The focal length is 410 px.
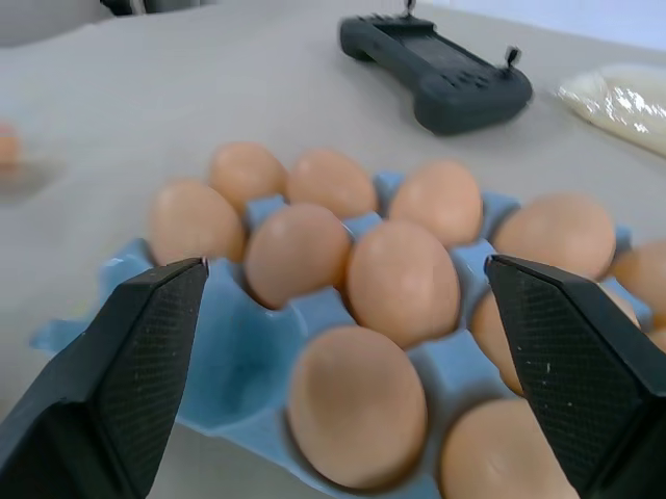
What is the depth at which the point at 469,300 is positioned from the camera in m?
0.154

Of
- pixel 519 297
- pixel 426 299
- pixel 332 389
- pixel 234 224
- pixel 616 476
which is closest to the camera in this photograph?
pixel 616 476

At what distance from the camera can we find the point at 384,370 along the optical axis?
11.4 cm

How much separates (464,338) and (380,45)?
0.309 metres

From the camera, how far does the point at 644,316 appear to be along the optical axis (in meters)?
0.152

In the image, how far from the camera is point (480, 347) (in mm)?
140

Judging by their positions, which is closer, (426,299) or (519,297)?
(519,297)

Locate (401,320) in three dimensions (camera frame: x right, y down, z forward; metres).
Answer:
(0.025, 0.023, 0.137)

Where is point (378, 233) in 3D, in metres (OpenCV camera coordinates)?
(0.018, -0.006, 0.149)

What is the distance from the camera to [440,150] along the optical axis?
0.301m

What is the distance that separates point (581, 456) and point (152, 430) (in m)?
0.072

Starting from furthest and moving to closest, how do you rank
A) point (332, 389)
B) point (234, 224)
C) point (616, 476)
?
point (234, 224)
point (332, 389)
point (616, 476)

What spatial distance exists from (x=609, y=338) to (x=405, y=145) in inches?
10.14

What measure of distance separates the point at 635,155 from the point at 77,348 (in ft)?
1.189

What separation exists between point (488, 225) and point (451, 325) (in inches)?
2.60

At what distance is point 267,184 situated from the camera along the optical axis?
20.0 cm

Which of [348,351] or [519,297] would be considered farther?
[348,351]

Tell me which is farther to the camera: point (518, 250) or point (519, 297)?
point (518, 250)

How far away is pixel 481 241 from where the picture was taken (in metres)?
0.178

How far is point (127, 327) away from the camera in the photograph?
0.209 feet

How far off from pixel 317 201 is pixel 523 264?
124 millimetres

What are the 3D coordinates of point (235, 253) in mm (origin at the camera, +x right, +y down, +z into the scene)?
(-39, 1, 172)

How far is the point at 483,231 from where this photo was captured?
187 millimetres
